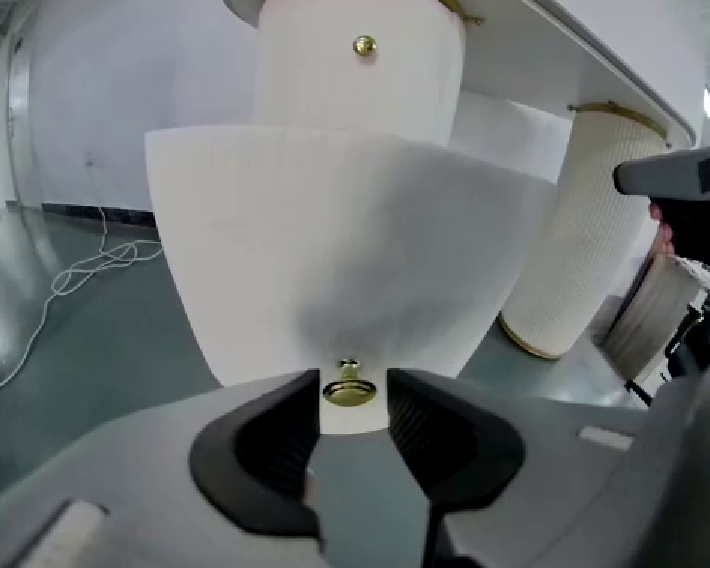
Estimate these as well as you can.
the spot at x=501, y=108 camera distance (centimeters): 59.1
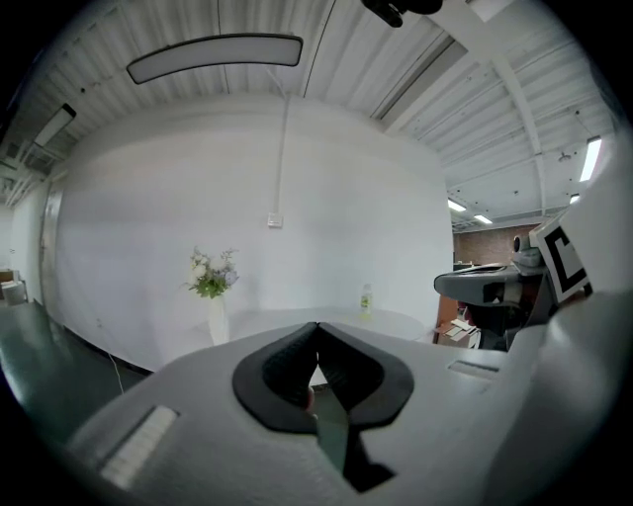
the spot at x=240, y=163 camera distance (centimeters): 88.5
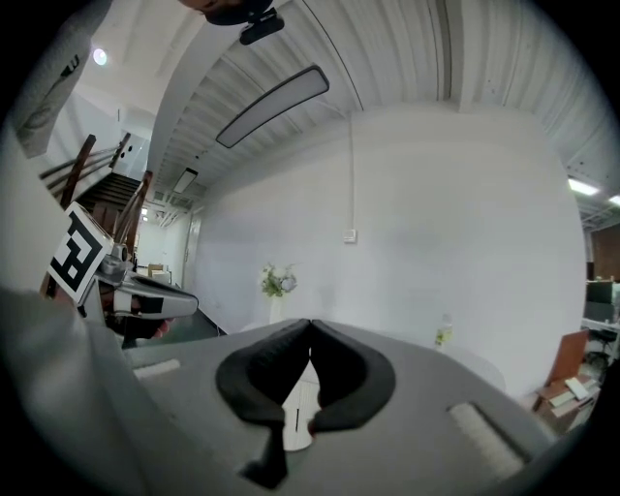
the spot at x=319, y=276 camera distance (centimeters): 104.0
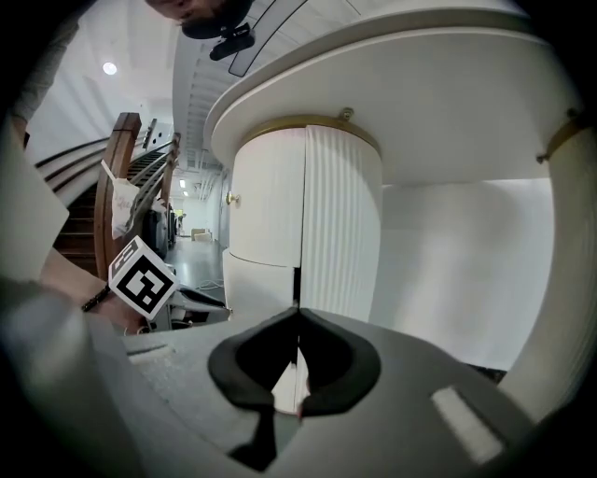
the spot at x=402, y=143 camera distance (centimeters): 22.4
